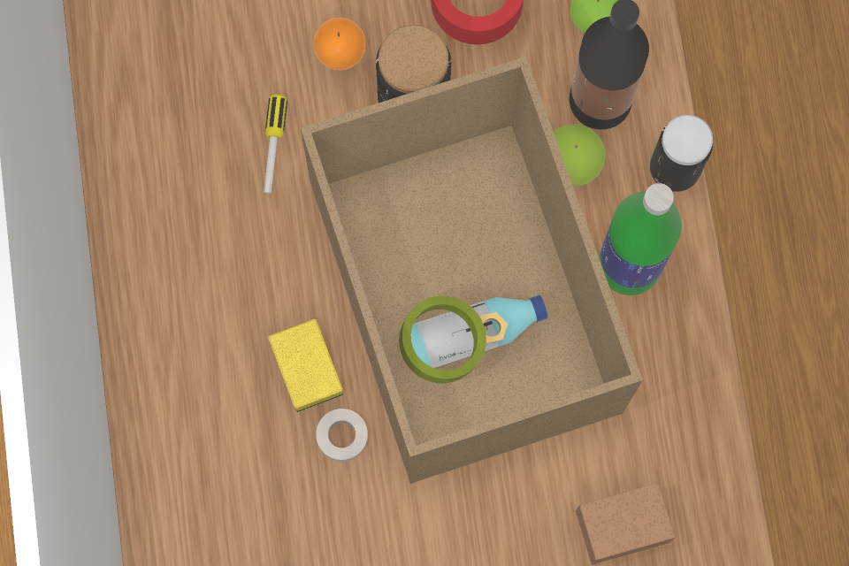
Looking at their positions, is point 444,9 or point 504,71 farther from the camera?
point 444,9

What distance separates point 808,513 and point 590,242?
111.8 cm

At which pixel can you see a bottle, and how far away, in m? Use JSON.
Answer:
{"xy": [457, 336], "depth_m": 2.378}

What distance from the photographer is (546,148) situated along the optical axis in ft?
7.500

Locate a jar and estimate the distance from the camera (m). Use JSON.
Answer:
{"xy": [411, 62], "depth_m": 2.357}

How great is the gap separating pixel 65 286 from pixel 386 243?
419mm

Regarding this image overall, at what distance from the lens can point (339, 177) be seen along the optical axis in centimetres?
246.3

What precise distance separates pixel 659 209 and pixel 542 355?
0.331 m

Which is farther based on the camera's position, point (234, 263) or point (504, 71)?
point (234, 263)

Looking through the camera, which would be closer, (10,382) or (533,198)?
(10,382)

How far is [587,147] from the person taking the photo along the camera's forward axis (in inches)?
95.29

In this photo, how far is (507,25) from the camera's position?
2486mm

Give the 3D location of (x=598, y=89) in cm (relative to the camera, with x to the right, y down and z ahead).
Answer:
(19.7, -21.9, 235.6)

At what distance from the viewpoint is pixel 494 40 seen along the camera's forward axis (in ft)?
8.249

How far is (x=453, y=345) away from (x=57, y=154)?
49.5 cm

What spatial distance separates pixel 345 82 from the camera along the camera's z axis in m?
2.506

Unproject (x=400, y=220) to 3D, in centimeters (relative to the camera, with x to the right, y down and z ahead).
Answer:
(-2.9, -7.4, 246.5)

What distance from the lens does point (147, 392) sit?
7.942 feet

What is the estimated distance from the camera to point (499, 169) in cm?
247.9
